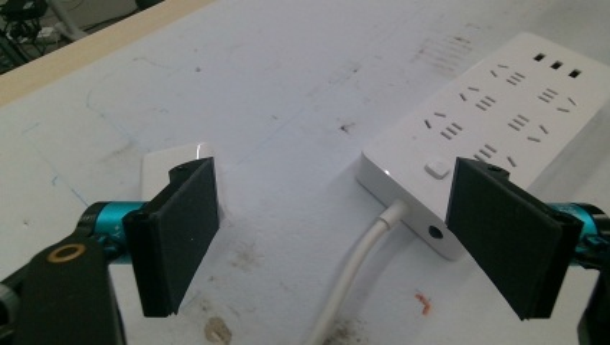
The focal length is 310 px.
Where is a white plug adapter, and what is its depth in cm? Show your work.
Pixel: (510, 112)
Edges: (445, 87), (536, 176)
Size in the image = sqrt((536 - 445)^2 + (176 - 87)^2) = 127 px
Physical size: about 8.9 cm
Distance from the camera = focal length * physical size / size in the image = 310 * 8.9 / 127 = 21.7 cm
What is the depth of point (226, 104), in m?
0.268
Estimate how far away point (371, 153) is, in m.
0.195
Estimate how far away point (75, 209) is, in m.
0.205
